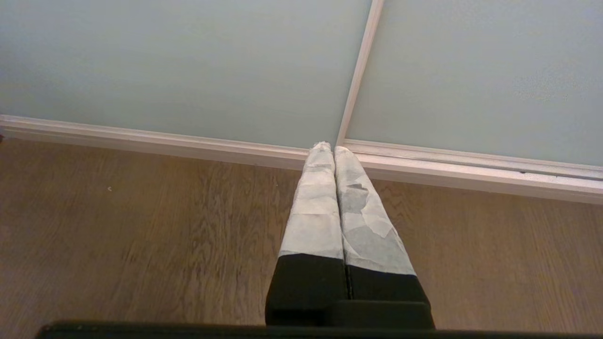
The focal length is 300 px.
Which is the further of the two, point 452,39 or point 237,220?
point 237,220

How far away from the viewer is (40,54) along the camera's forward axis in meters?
0.505

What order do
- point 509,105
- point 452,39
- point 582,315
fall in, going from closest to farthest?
point 452,39, point 509,105, point 582,315

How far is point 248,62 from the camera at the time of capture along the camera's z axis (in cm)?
51.2

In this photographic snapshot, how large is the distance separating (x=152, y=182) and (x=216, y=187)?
0.517 ft

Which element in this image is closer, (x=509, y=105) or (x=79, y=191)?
(x=509, y=105)

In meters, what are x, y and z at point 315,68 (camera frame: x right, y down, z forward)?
(0.021, -0.178, 0.526)

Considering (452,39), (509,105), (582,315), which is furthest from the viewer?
(582,315)

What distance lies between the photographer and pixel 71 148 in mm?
774

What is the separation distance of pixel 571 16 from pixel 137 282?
2.859ft

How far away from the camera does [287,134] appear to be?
0.695 meters

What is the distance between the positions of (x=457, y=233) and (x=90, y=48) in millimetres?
829

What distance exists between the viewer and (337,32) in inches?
18.21

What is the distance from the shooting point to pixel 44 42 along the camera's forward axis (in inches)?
18.97

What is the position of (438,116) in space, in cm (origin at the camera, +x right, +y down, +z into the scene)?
(26.2, -10.5, 58.6)

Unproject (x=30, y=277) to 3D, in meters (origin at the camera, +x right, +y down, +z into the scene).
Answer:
(-0.578, 0.226, 0.640)

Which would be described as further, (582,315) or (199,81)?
(582,315)

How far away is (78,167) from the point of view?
0.753 metres

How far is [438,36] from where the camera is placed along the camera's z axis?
0.450 m

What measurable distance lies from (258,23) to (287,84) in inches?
5.19

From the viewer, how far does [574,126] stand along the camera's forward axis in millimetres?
560

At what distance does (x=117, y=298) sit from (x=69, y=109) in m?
0.425

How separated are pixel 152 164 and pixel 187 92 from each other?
0.909 feet
